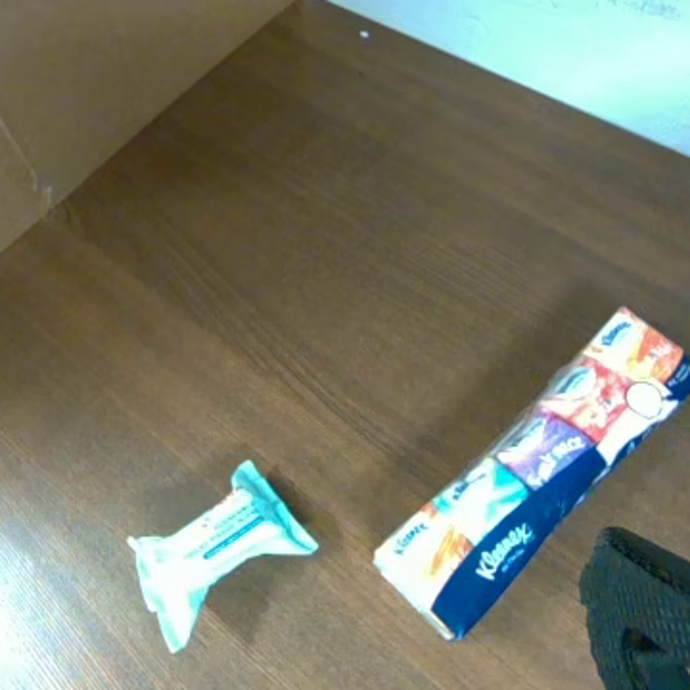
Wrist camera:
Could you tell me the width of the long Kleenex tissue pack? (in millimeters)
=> I'd put it at 62 millimeters.
